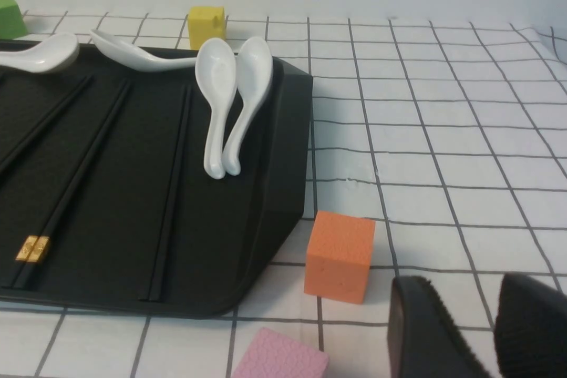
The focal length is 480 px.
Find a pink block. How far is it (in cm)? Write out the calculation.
Position in the image: (283, 357)
Endpoints: (245, 353), (326, 353)
Apparent size = 326 - 245 = 81 px
Actual size ≈ 3.9 cm
Depth = focal length · actual size / apparent size = 480 · 3.9 / 81 = 23.1 cm
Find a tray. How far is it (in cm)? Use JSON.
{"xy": [283, 157], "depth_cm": 35.6}
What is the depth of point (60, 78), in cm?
50.0
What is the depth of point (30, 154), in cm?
40.3
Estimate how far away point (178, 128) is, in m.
0.433
